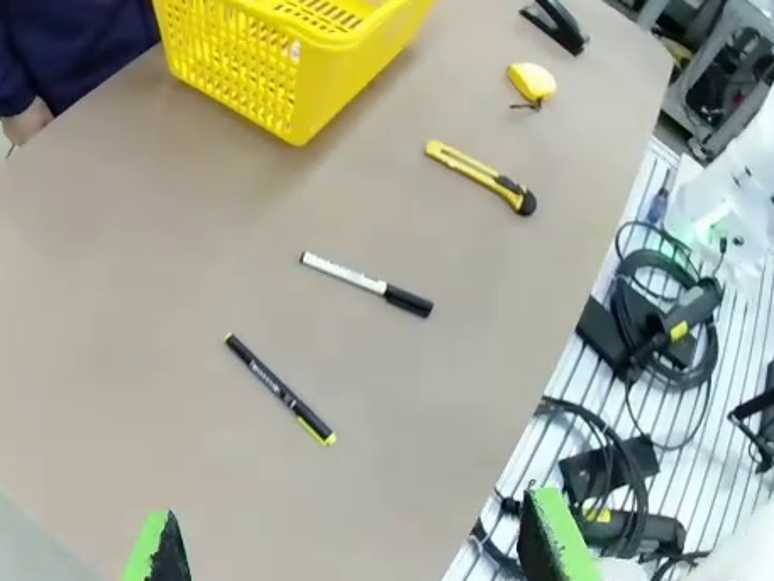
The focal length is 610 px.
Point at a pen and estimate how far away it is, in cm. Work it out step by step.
Position in the image: (281, 392)
Endpoints: (226, 337), (333, 444)
Span in the image = √((333 - 226)² + (444 - 337)²) = 151 px
Real span ≈ 13.3 cm
Distance from the camera = focal length · real span / span in the image = 610 · 13.3 / 151 = 53.7 cm
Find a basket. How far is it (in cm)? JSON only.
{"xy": [300, 0], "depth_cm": 76.7}
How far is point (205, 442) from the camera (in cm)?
50.7
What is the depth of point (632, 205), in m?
0.918
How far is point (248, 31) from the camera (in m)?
0.516
